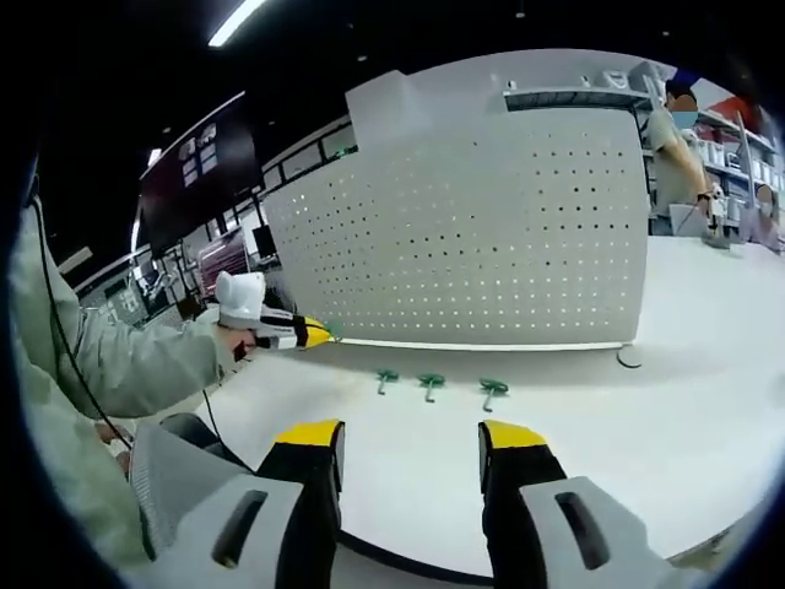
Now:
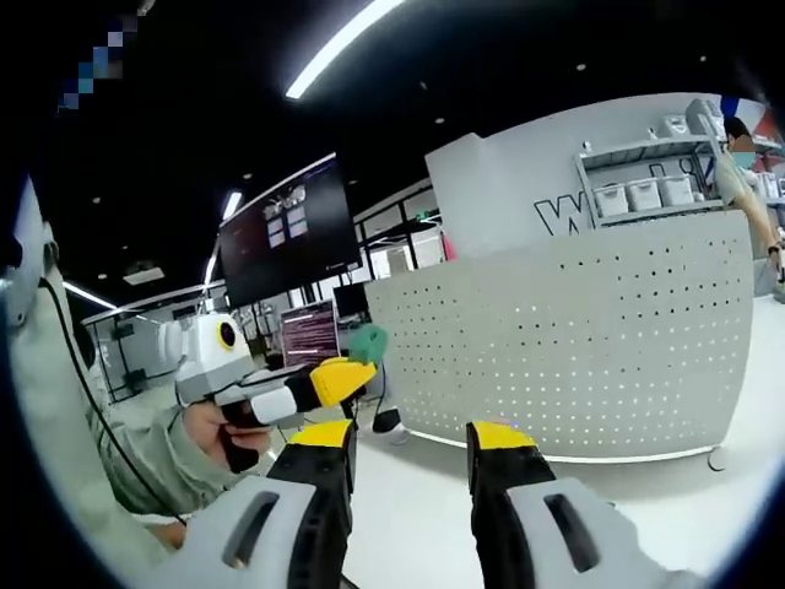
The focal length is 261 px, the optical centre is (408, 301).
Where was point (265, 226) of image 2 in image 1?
[180, 167]
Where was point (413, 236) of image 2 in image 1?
hidden
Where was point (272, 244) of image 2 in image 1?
[187, 183]
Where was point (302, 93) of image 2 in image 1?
[225, 42]
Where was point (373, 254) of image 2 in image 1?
hidden
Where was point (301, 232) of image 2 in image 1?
[212, 167]
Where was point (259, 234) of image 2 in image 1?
[175, 177]
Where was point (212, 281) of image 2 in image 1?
[138, 247]
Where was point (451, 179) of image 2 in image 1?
[371, 114]
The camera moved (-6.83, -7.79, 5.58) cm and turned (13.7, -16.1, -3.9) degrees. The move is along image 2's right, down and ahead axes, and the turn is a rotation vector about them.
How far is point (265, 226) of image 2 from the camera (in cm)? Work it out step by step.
Match in image 1: (180, 167)
Lens distortion: too large to triangulate
Depth ≈ 73.0 cm
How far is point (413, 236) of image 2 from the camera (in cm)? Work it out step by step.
Match in image 1: hidden, so can't triangulate
Depth ≈ 417.4 cm
